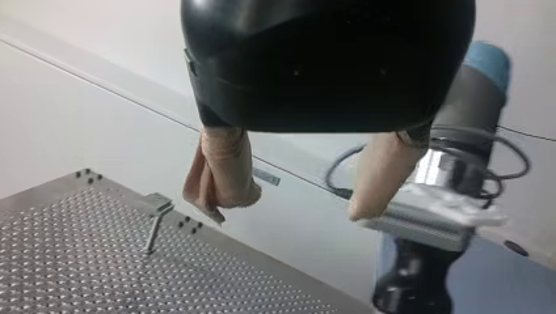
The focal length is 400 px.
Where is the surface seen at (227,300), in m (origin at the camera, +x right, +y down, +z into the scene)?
(-0.091, 0.216, 0.658)

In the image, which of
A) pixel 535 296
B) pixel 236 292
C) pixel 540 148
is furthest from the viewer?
pixel 540 148

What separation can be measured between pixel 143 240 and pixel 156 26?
904mm

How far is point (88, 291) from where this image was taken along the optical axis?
1.862 ft

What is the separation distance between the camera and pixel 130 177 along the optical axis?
1.365 m

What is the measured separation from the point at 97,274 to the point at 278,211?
75.1 centimetres

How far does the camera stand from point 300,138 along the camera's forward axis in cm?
131.9

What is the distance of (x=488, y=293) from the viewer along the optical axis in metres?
0.990

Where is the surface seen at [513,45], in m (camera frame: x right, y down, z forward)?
(0.673, -0.363, 1.165)

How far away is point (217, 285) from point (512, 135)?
106.2 centimetres

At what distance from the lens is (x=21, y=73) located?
1.340m

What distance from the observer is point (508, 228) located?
1.369m

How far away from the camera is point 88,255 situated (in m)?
0.631

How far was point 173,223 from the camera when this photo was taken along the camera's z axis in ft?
2.631

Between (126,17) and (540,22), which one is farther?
(126,17)

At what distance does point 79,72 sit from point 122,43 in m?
0.190

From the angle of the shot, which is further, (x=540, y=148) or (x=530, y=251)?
(x=530, y=251)

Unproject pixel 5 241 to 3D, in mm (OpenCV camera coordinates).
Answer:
(-410, 107, 590)

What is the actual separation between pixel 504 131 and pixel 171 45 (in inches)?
44.46

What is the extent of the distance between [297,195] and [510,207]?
726 mm

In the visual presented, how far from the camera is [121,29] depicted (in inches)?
54.54

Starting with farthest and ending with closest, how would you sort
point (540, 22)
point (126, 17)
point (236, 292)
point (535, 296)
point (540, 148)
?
point (126, 17) → point (540, 148) → point (540, 22) → point (535, 296) → point (236, 292)

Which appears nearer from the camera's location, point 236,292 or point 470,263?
point 236,292
